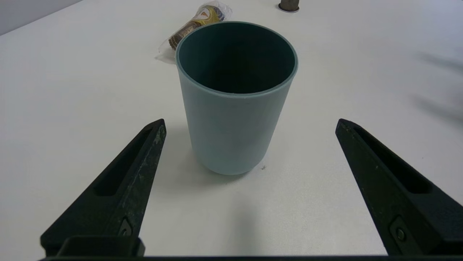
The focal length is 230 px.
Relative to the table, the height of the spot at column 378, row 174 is 107 mm.
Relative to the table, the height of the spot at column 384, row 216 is 100 mm.
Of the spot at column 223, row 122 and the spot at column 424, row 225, the spot at column 424, row 225 is higher.
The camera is 184 mm above the table.
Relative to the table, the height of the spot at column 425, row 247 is 114 mm.
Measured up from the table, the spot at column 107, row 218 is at 115 mm.
